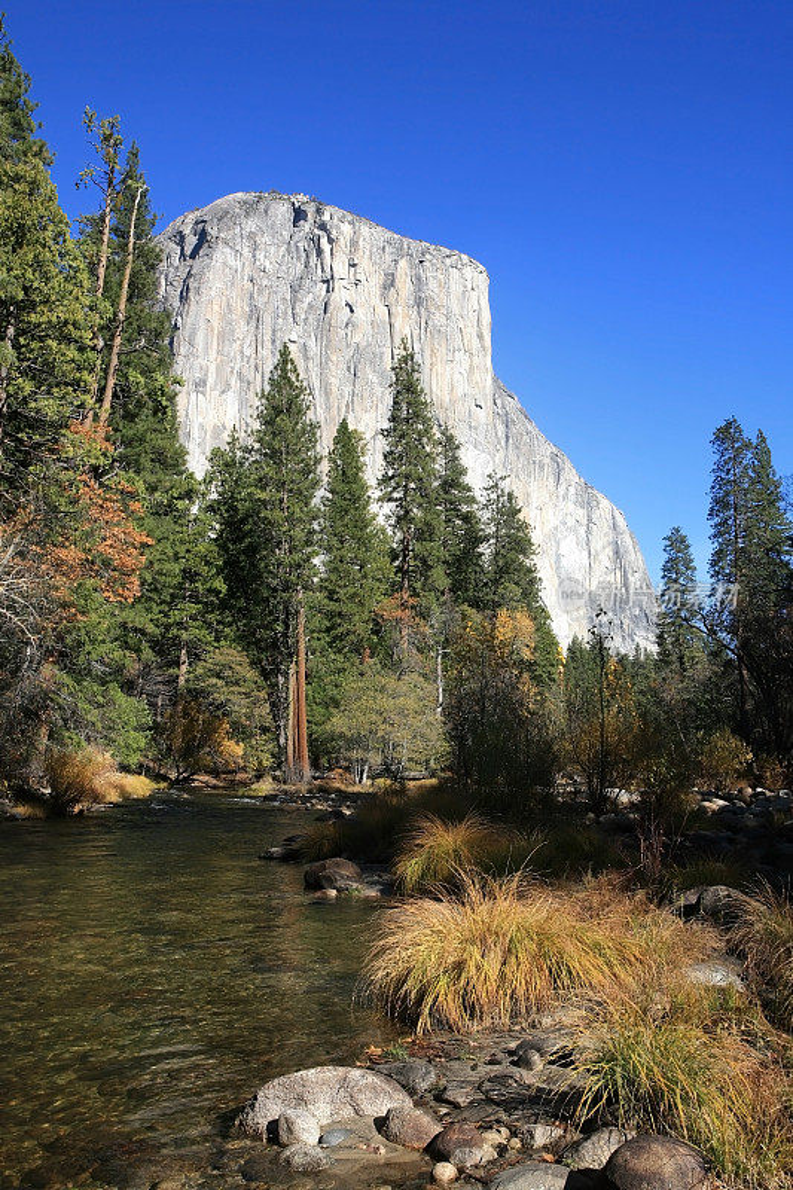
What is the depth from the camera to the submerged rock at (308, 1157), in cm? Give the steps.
Opposite edges: (279, 1157), (331, 1161)
True span across the view ≈ 22.9 cm
Apparent span = √((331 - 279)² + (1161 - 1157)²) = 52 px
Focal length ≈ 870 px
Distance = focal length × true span / apparent span = 870 × 22.9 / 52 = 383.1 cm
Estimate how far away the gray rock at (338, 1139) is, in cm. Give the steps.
Opposite edges: (319, 1140), (352, 1135)
True span across the view ≈ 15.4 cm
Apparent span = √((352 - 319)² + (1140 - 1135)²) = 33 px
Distance = focal length × true span / apparent span = 870 × 15.4 / 33 = 406.0 cm
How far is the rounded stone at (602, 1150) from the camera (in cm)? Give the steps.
Opposite edges: (563, 1162), (633, 1132)
True span across the view ≈ 32.0 cm
Apparent span = √((633 - 563)² + (1162 - 1132)²) = 76 px
Distance = focal length × true span / apparent span = 870 × 32.0 / 76 = 366.3 cm
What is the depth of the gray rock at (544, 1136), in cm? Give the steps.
Opposite edges: (518, 1136), (564, 1136)
True span across the view ≈ 20.8 cm
Apparent span = 564 - 518 = 46 px
Distance = focal length × true span / apparent span = 870 × 20.8 / 46 = 393.4 cm
